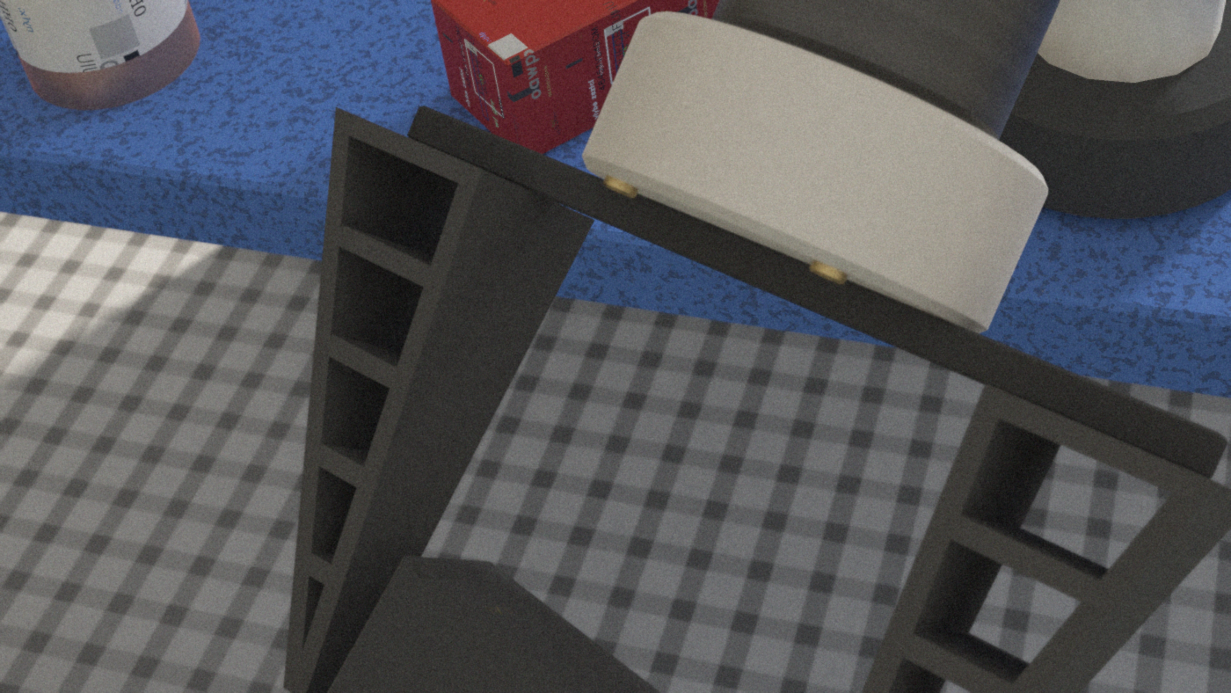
farther one between point (1207, 516) and point (706, 0): point (706, 0)
farther one between point (856, 307) and point (1070, 5): point (1070, 5)
farther one between point (1061, 409) and point (293, 499): point (293, 499)
point (587, 404) z distance from camera (cm): 151.8
Distance (point (856, 307), point (293, 499)) (cm): 128.7
line length point (1207, 516) to point (706, 0) (cm): 32.1
